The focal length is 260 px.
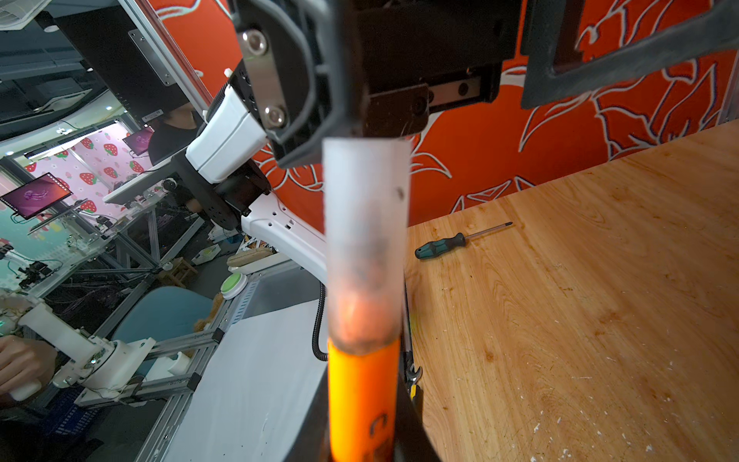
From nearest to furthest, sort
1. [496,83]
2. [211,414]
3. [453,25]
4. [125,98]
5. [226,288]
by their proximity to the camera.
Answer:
[453,25]
[496,83]
[211,414]
[125,98]
[226,288]

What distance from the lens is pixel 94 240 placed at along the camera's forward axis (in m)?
2.41

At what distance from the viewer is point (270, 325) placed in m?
0.64

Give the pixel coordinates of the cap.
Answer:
[366,240]

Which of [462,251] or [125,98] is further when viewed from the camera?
[125,98]

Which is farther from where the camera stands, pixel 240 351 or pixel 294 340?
pixel 240 351

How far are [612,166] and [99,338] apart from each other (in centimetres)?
132.4

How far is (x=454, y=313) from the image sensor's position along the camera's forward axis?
46.1cm

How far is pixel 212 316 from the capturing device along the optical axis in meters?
1.08

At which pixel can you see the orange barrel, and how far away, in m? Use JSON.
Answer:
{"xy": [362, 399], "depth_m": 0.049}

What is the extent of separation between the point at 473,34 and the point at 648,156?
68.1 centimetres

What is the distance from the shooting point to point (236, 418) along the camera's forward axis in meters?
0.49

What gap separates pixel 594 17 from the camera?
476 millimetres

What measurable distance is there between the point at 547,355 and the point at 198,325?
118.6 centimetres

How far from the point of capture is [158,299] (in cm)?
111.2

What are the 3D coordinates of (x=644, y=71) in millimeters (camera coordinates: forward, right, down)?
(82, 90, -45)

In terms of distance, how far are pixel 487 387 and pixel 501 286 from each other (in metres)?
0.16

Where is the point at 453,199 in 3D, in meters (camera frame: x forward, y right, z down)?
(0.690, 0.248, -0.059)

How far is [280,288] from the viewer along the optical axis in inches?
28.89
